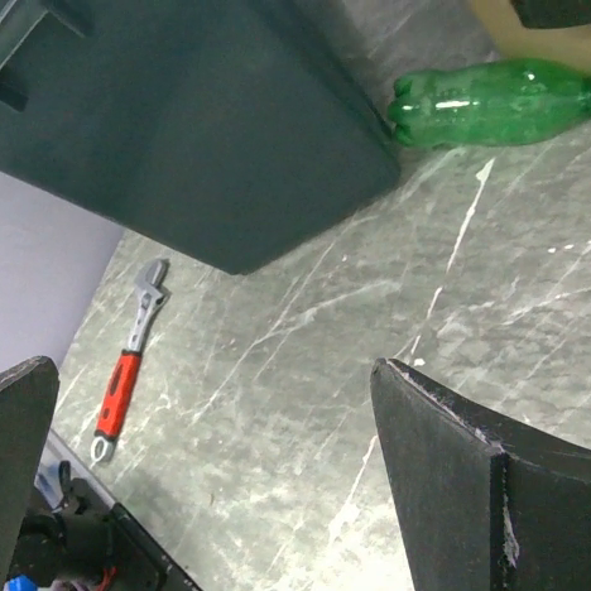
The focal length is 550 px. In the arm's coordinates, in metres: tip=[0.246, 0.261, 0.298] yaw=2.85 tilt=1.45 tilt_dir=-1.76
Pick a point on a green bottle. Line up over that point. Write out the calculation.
Green bottle: pixel (509, 101)
Where the gripper would land: (546, 510)
Gap right in the picture ~ 0.064 m (measured in the arm's xy plane; from this camera angle, the point appears left of the landing spot)
Gap up in the picture ~ 0.269 m
Picture right, in the arm's axes = (cos(yaw), sin(yaw)) = (cos(2.85), sin(2.85)) = (-0.958, 0.287)
Picture up, in the arm's axes = (-sin(yaw), cos(yaw)) = (-0.287, -0.958)
Move = gap right * picture right + gap up * picture up = 0.064 * (-0.958, 0.287) + 0.269 * (-0.287, -0.958) = (-0.139, -0.239) m
New position = tip + move = (0.246, 0.261) + (-0.139, -0.239) = (0.107, 0.022) m
Length of the move = sqrt((-0.139)**2 + (-0.239)**2) = 0.276 m
Lined up before the move (within 0.02 m)? 0.276 >= 0.02, so no
